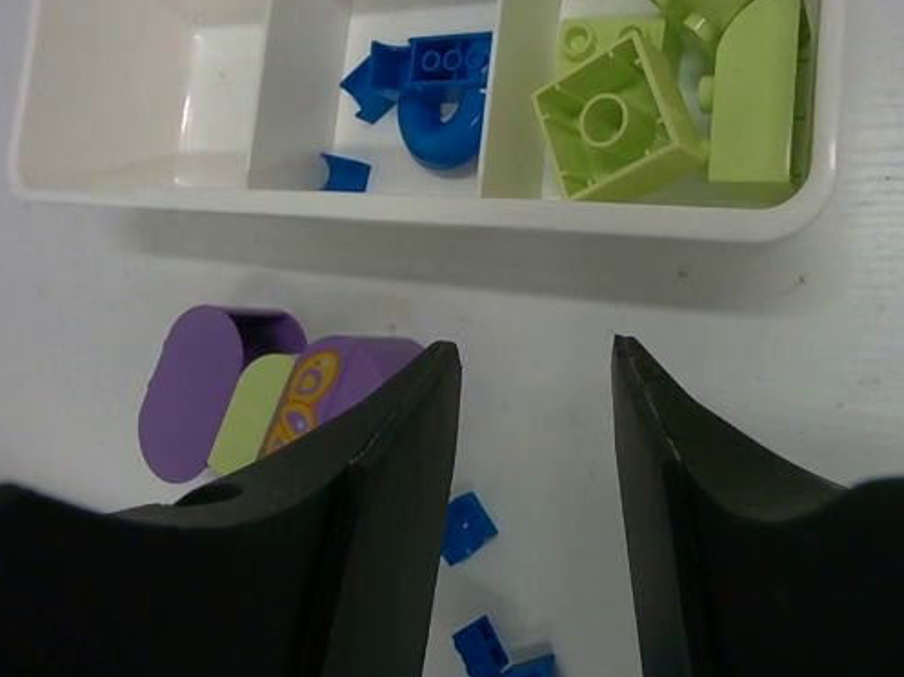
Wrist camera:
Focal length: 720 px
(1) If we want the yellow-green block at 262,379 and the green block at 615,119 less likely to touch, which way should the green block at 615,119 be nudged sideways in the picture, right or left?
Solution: Right.
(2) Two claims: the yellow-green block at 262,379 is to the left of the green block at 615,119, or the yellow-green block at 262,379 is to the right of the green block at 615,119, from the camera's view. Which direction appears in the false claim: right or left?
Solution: Right.
